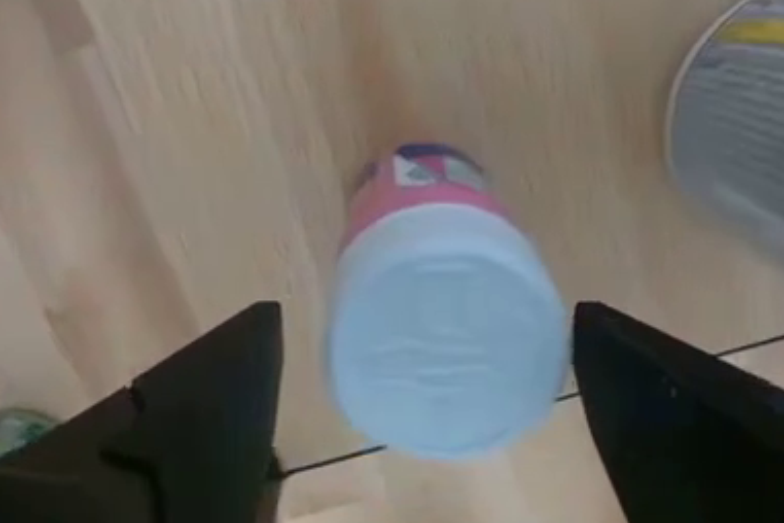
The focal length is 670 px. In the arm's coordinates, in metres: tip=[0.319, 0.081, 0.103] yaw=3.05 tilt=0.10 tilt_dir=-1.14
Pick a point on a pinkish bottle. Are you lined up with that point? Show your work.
Pinkish bottle: at (449, 332)
Spot straight below the gripper: (437, 327)
Offset right in the picture ~ 0.002 m
Offset up in the picture ~ 0.003 m
Picture right, in the arm's axes = (cos(yaw), sin(yaw)) = (cos(3.05), sin(3.05)) = (-0.996, 0.091)
Picture up, in the arm's axes = (-sin(yaw), cos(yaw)) = (-0.091, -0.996)
Move = offset right * picture right + offset up * picture up = 0.002 * (-0.996, 0.091) + 0.003 * (-0.091, -0.996) = (-0.002, -0.003) m
Target = tip + move = (0.319, 0.081) + (-0.002, -0.003) = (0.317, 0.078) m
Distance to move = sqrt((-0.002)**2 + (-0.003)**2) = 0.004 m
Lined up (within 0.02 m)? 0.004 < 0.02, so yes
